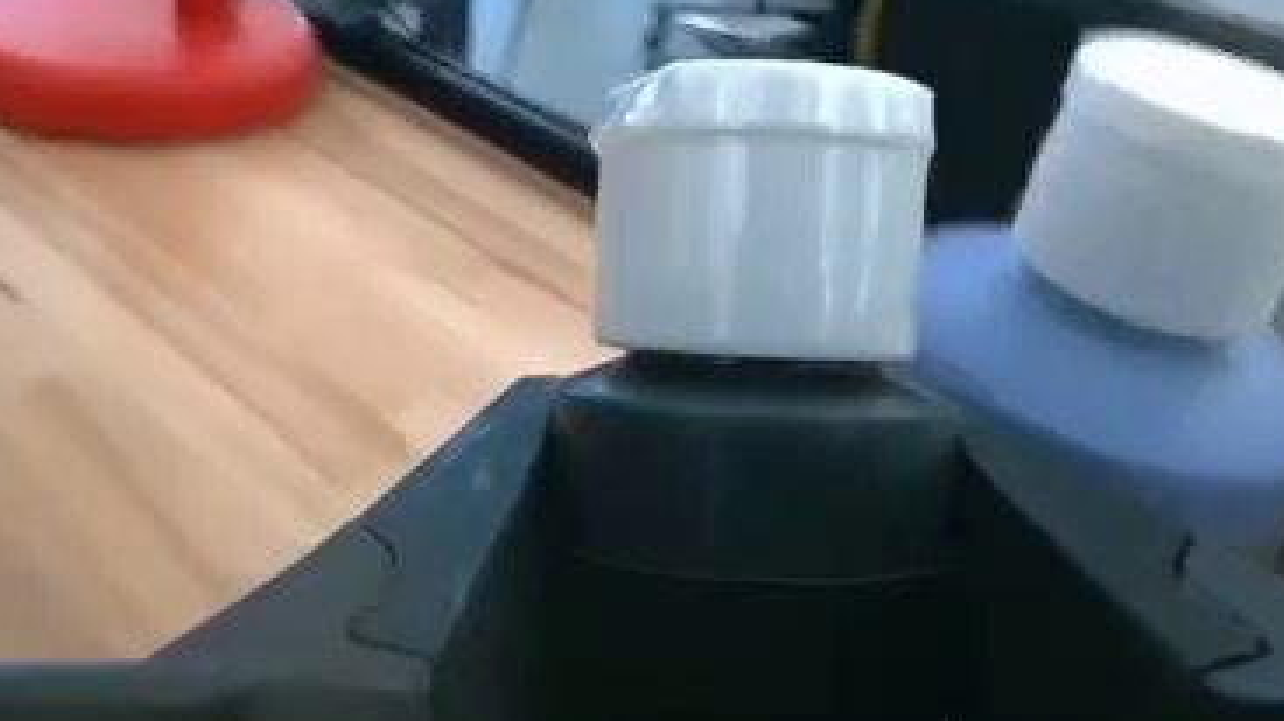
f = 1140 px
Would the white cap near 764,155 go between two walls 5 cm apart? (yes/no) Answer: Yes.
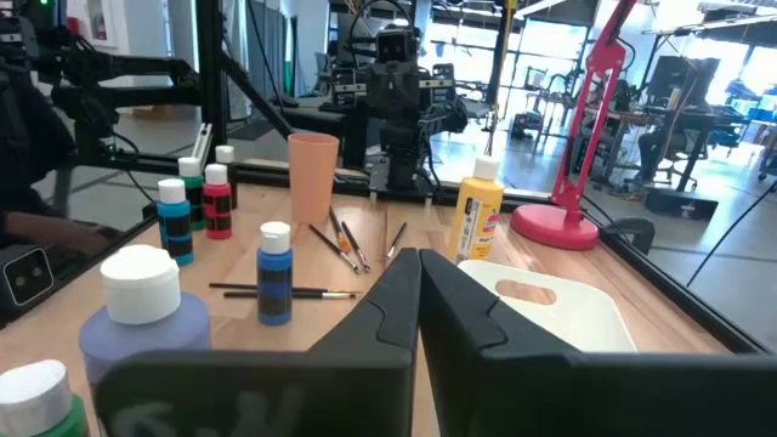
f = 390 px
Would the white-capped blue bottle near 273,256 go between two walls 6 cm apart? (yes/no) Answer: Yes.
